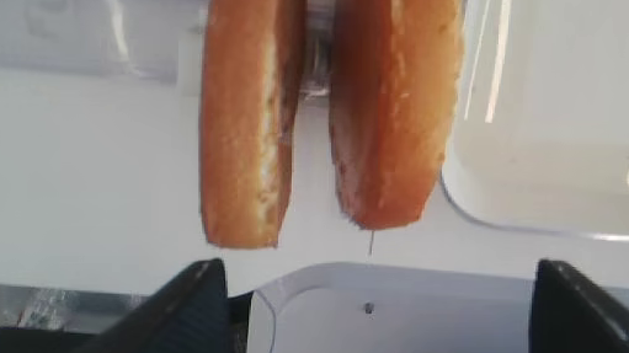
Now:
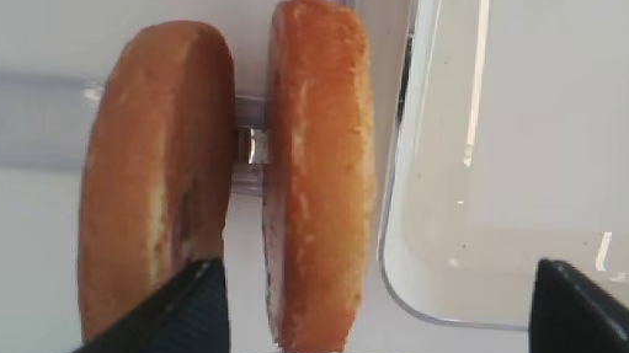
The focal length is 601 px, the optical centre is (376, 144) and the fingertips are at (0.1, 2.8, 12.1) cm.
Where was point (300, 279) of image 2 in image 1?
[394, 135]
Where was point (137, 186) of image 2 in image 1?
[254, 42]
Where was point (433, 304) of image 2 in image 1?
[484, 208]
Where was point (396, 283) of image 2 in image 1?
[451, 187]
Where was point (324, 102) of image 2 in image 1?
out of view
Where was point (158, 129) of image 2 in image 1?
out of view
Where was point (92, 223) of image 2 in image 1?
[217, 76]
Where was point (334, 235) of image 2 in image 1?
[426, 93]
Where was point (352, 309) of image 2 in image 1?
[436, 169]
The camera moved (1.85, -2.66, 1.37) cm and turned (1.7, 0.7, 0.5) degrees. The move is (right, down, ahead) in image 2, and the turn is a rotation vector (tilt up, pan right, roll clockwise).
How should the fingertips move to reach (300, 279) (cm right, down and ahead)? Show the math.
Same point in image 1: (394, 135)
Lens distortion: small
Without the rotation = (394, 135) rotated by (-1.7, -0.7, -0.5) degrees = (387, 153)
Disparity in y = 153 - 279 = -126 px
Pixels from centre = 153 - 144 = 9 px
Depth = (focal length × move down - pixels from centre × move ahead) / disparity = (601 × (-2.66) - 9 × 1.37) / (-126) = (-1598.66 - 12.33) / (-126) = -1610.99 / (-126) = 12.8 cm
Right of the camera = (x - centre x) × depth / focal length = (300 - 376) × 12.8 / 601 = -1.6 cm
Down from the camera = (y - centre y) × depth / focal length = (279 - 144) × 12.8 / 601 = 2.9 cm
From the fingertips = (right, down, depth) - fingertips = (-1.6, 2.9, 12.8) - (0.1, 2.8, 12.1) = (-1.7, 0.1, 0.7) cm
Between the fingers? maybe
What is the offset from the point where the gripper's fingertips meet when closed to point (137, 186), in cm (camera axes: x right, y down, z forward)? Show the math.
Same point in image 1: (254, 42)
Lens distortion: small
Without the rotation = (254, 42) rotated by (-1.7, -0.7, -0.5) degrees = (246, 61)
Disparity in y = 61 - 186 = -125 px
Pixels from centre = 61 - 144 = -83 px
Depth = (focal length × move down - pixels from centre × move ahead) / disparity = (601 × (-2.66) - (-83) × 1.37) / (-125) = (-1598.66 - (-113.71)) / (-125) = -1484.95 / (-125) = 11.9 cm
Right of the camera = (x - centre x) × depth / focal length = (137 - 376) × 11.9 / 601 = -4.7 cm
Down from the camera = (y - centre y) × depth / focal length = (186 - 144) × 11.9 / 601 = 0.8 cm
From the fingertips = (right, down, depth) - fingertips = (-4.7, 0.8, 11.9) - (0.1, 2.8, 12.1) = (-4.8, -2.0, -0.2) cm
Between the fingers? no
